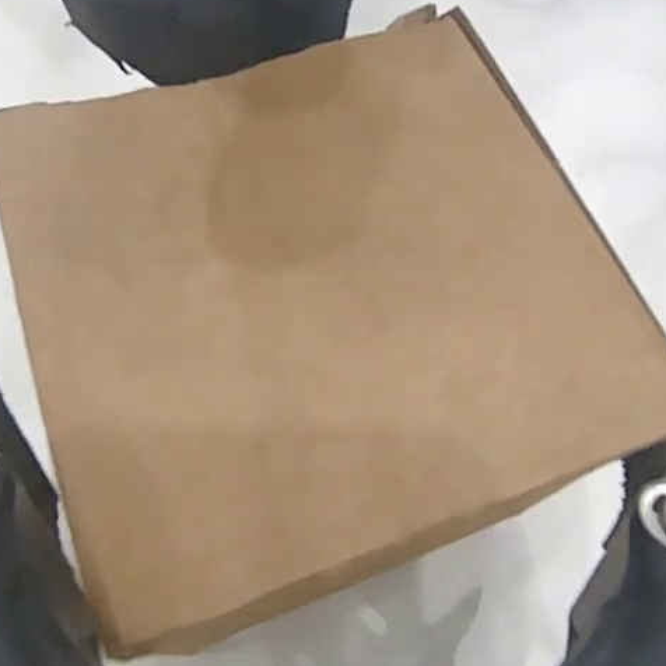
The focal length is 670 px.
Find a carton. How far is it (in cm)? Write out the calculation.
Pixel: (319, 340)
Edges: (39, 404), (568, 181)
Size in the image = sqrt((568 - 39)^2 + (404 - 181)^2) = 574 px
Real size: about 7.6 cm
Depth = focal length * real size / size in the image = 670 * 7.6 / 574 = 8.9 cm
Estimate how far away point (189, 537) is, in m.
0.071
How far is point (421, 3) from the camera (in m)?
0.236
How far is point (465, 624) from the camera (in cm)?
14.4
